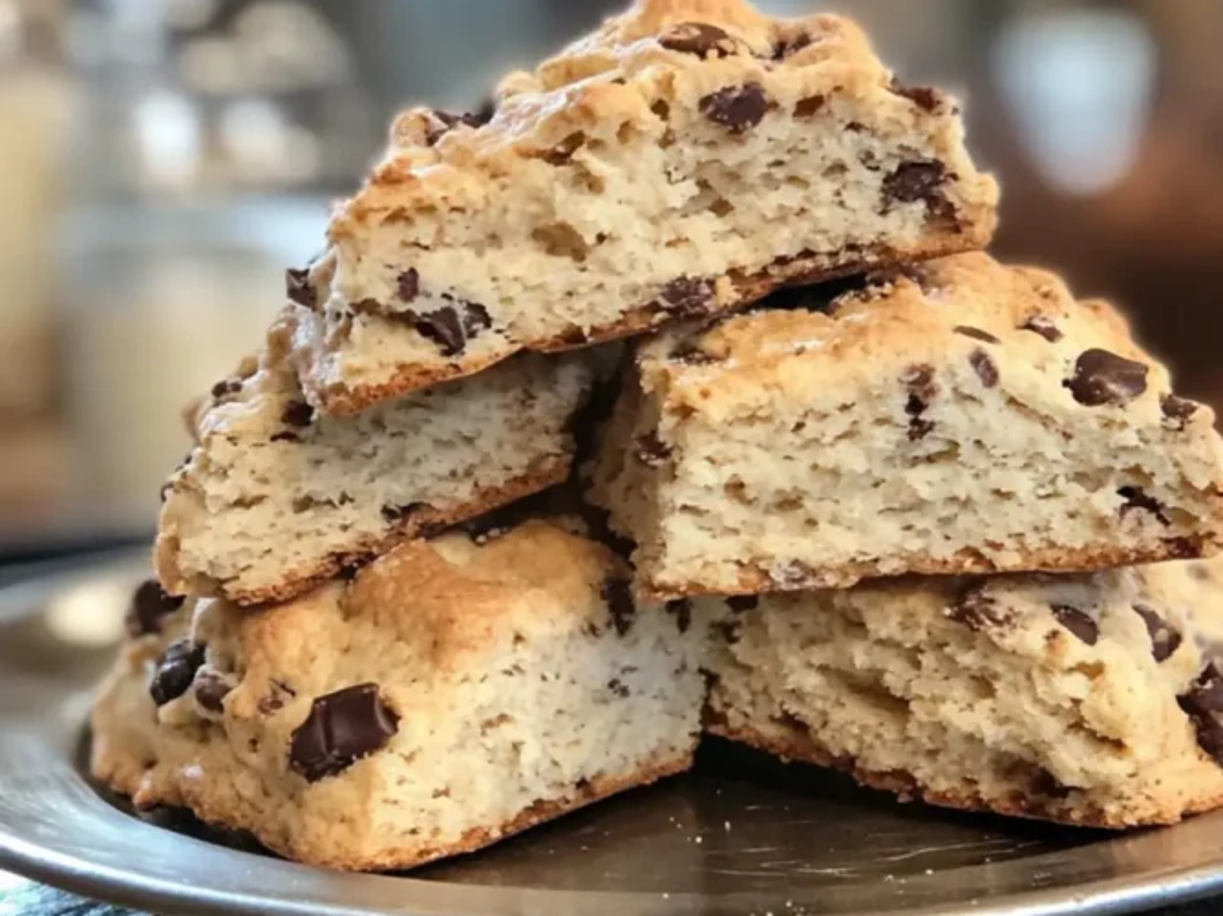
Q: Depth of the triangular scone at pixel column 633, row 192 from the viewer?
A: About 411 mm.
Q: how far is the spot at pixel column 626, row 138 from the triangular scone at pixel column 633, row 192 in real life
A: About 8 mm.
Q: What's the distance from my viewpoint to the spot at pixel column 626, row 138?
A: About 407 mm.
Q: Depth to the spot at pixel column 874, row 503, please.
A: About 410 mm.
